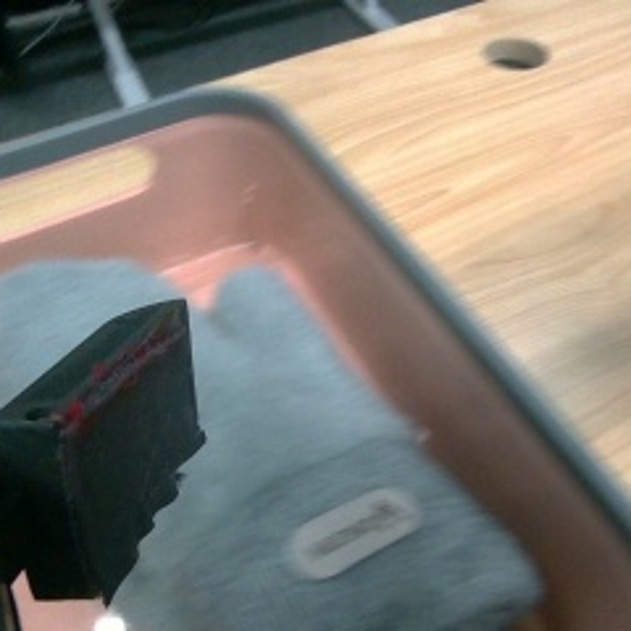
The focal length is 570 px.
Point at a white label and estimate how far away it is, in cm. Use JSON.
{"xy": [374, 519], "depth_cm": 15.5}
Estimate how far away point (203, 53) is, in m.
1.626
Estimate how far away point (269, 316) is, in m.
0.224
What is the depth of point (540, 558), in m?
0.166
